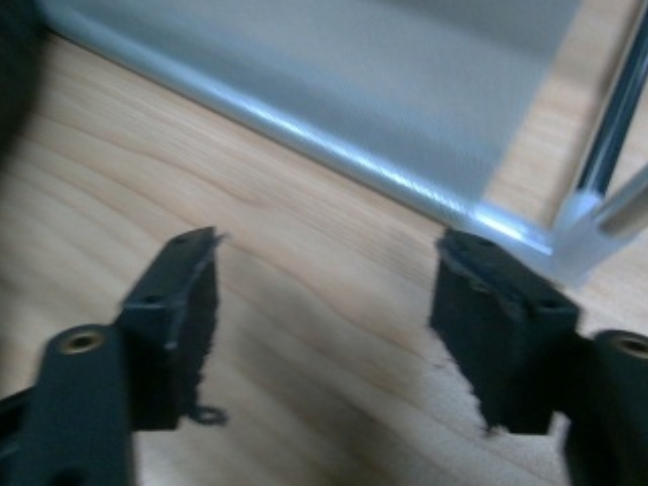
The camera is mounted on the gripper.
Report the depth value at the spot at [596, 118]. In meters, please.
Maybe 0.164 meters.
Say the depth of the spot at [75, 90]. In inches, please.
Roughly 6.3 inches.
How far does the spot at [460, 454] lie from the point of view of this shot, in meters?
Depth: 0.115 meters.
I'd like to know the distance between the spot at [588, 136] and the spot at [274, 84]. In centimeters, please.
I'd say 11.1 centimeters.
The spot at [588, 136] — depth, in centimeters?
The camera is 16.0 centimeters from the spot at [588, 136].
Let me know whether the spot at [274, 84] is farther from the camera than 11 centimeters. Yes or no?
yes
